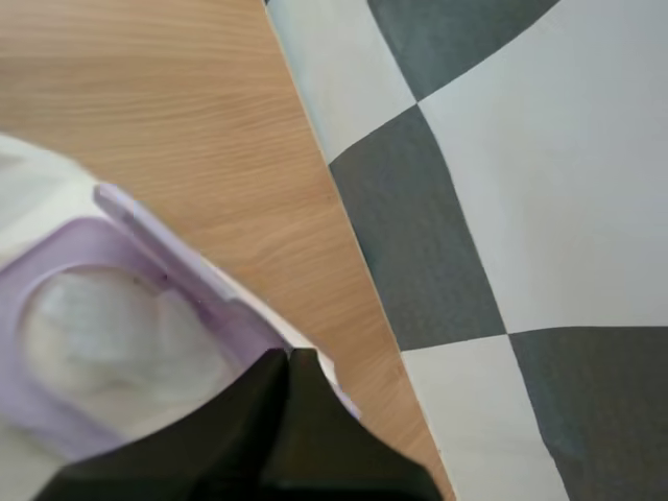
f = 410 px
[INFO] Distance (the surface at (x=399, y=104), the surface at (x=473, y=23)): 6.2 cm.
[INFO] camera depth of the surface at (x=643, y=383): 17.8 cm.
[INFO] depth at the surface at (x=473, y=23): 21.6 cm.
[INFO] closest to lens, the surface at (x=214, y=415) or the surface at (x=404, y=422): The surface at (x=214, y=415).
[INFO] greater camera distance (the surface at (x=399, y=104), the surface at (x=531, y=206)): The surface at (x=399, y=104).
[INFO] the surface at (x=467, y=454) depth from viewpoint: 28.7 cm.
[INFO] true distance the surface at (x=404, y=422) to the surface at (x=214, y=415): 24.6 cm.
